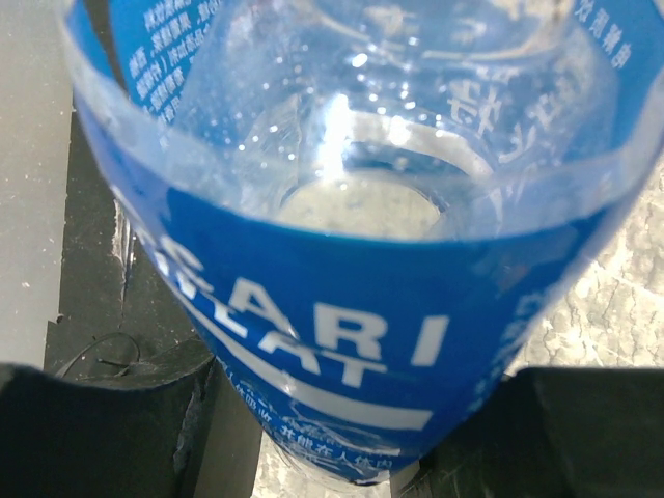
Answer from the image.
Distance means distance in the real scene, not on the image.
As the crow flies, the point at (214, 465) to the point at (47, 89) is 0.308 m.
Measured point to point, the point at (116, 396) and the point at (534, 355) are 0.220 m apart.
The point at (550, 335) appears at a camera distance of 0.213 m.
